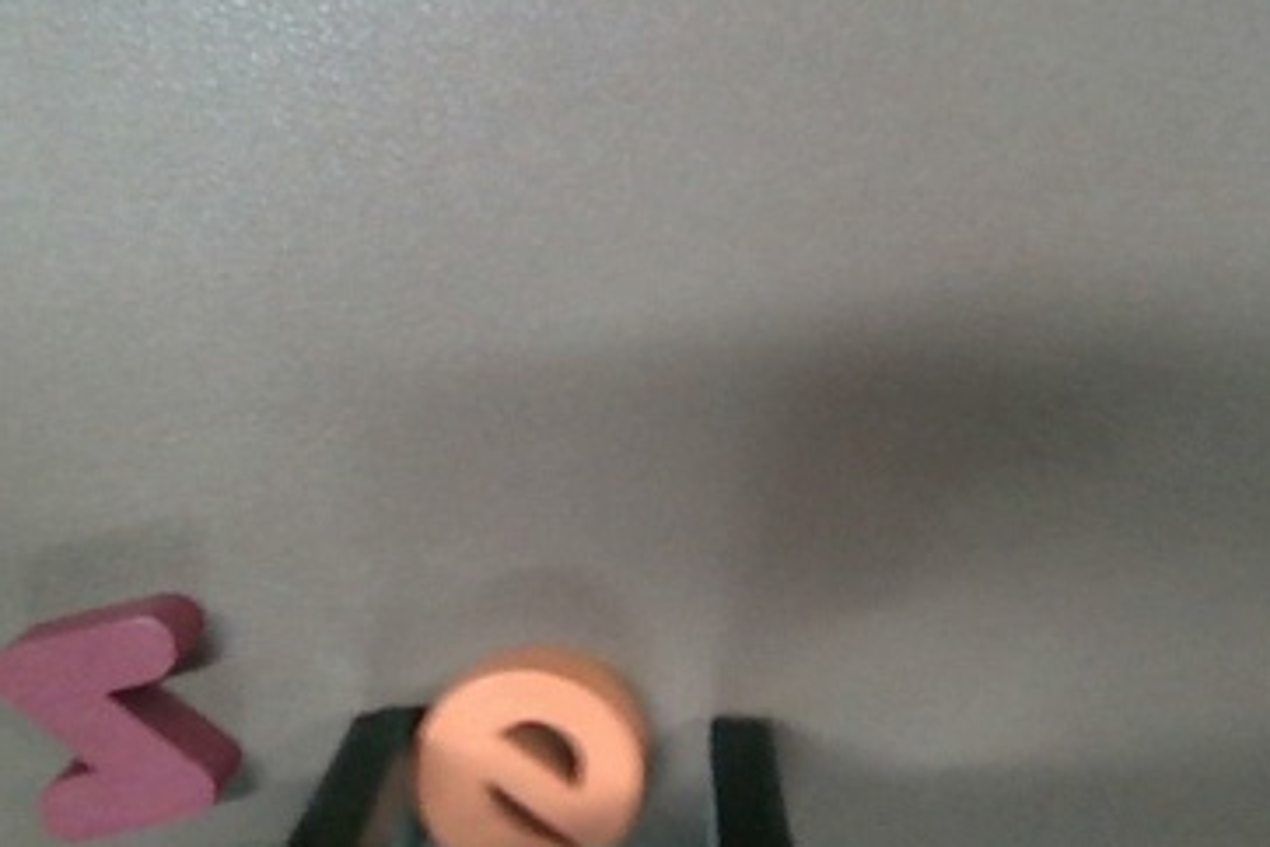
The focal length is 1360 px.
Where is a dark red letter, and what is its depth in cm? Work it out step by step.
Position in the image: (113, 715)
Opposite edges: (87, 614), (142, 828)
Size in the image = sqrt((142 - 87)**2 + (828 - 614)**2) = 221 px
Real size ~ 2.6 cm
Depth = focal length * real size / size in the image = 1360 * 2.6 / 221 = 16.0 cm
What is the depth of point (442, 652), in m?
0.16
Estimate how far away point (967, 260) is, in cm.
14.8
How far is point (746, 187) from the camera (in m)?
0.15
